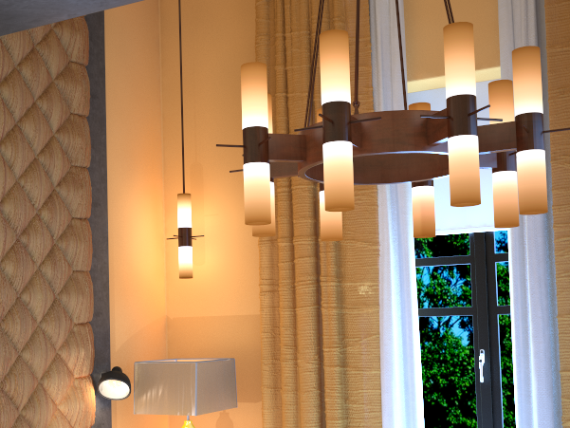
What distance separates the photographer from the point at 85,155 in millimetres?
4705

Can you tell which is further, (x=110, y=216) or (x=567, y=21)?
(x=110, y=216)

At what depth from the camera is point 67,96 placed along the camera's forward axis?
4631 millimetres

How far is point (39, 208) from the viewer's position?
4334 mm

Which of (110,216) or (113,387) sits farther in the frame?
(110,216)

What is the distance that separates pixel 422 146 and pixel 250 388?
113 inches

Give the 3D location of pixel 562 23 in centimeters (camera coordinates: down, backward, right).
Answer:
(-97, -453, 142)

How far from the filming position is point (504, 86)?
3.16 m

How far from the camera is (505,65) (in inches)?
184

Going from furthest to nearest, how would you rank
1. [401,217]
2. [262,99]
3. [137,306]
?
[137,306]
[401,217]
[262,99]

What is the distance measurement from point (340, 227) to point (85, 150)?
6.29ft

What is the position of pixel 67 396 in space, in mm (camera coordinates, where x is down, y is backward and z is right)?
(999, -4496, -1194)

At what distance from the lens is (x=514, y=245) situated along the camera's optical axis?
4.54 m

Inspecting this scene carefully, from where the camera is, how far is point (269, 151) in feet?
9.28

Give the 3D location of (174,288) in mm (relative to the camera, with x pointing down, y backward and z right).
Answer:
(487, -5490, -725)

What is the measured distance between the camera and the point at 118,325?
4.99 m

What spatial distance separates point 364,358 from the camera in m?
4.75

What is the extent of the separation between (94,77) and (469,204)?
2993mm

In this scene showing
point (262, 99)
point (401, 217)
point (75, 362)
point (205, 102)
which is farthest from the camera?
point (205, 102)

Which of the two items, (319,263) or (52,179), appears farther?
(319,263)

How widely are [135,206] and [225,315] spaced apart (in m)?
0.90

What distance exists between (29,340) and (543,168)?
105 inches

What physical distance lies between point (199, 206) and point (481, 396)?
210cm
